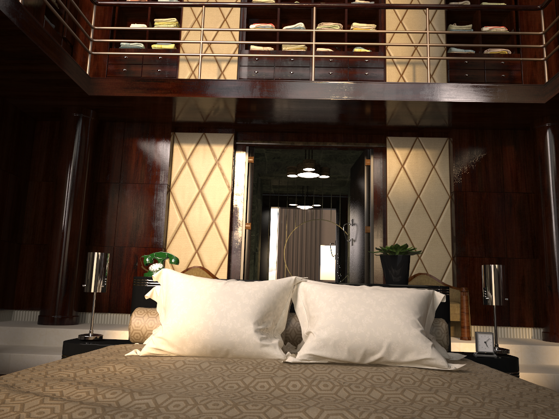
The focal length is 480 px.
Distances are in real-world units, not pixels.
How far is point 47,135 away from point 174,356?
388 cm

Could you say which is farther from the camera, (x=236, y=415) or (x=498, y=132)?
(x=498, y=132)

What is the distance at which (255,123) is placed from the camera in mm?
4655

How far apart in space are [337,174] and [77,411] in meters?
5.63

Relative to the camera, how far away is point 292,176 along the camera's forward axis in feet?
18.8

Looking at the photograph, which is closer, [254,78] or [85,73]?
[85,73]

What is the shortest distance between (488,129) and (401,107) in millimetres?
1058

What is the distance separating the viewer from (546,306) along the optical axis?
406cm

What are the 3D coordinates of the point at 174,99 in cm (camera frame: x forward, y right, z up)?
(412, -89, 94)

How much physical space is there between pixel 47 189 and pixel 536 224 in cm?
452

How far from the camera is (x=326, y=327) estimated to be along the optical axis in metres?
1.54

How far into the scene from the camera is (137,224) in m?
4.56

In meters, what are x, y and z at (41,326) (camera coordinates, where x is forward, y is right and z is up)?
(3.90, -1.92, -0.94)

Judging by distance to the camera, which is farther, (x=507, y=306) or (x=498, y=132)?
(x=498, y=132)

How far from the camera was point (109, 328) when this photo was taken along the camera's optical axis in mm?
3957

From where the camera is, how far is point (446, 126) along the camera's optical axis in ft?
15.0

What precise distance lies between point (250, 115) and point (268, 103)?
34 cm

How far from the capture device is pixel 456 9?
4182 millimetres

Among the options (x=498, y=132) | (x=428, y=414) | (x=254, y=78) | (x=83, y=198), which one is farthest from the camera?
(x=254, y=78)

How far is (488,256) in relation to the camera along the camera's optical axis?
440cm

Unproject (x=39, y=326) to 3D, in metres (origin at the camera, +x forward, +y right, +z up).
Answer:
(3.90, -1.93, -0.94)

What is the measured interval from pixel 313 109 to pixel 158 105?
137 cm

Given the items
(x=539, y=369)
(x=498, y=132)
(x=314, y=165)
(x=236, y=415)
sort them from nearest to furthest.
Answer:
(x=236, y=415), (x=539, y=369), (x=498, y=132), (x=314, y=165)
